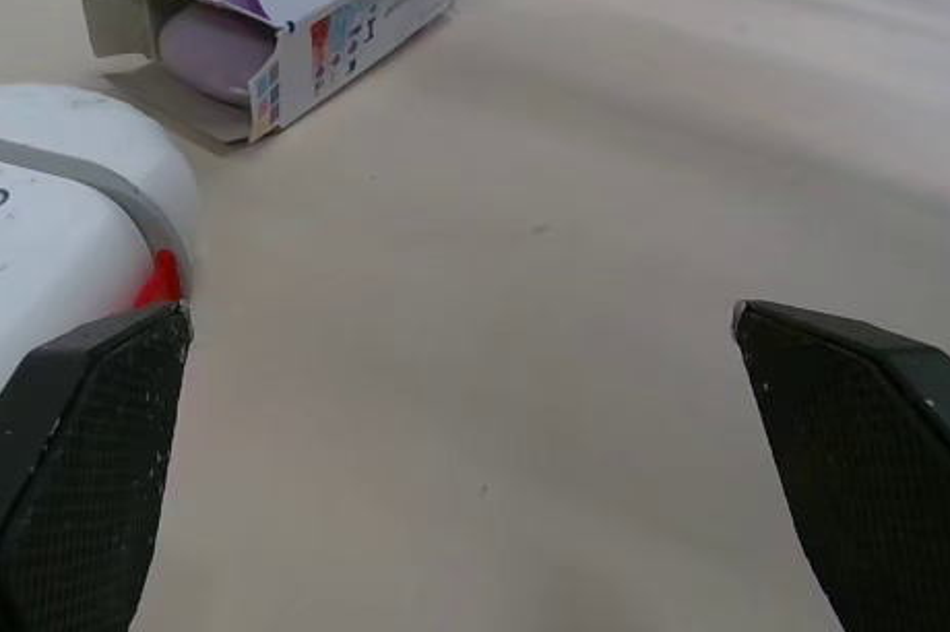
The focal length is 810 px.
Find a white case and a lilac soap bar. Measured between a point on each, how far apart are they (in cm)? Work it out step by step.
White case: at (7, 222), depth ≈ 14.7 cm
Lilac soap bar: at (213, 48), depth ≈ 22.4 cm
Offset in the image plane ≈ 5.9 cm
Depth offset = 22.4 - 14.7 = 7.7 cm
Straight-line distance = √(offset in the image plane² + depth offset²) = √(5.9² + 7.7²) = 9.7 cm
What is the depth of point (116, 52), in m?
0.246
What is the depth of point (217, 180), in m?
0.228
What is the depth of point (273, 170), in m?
0.234
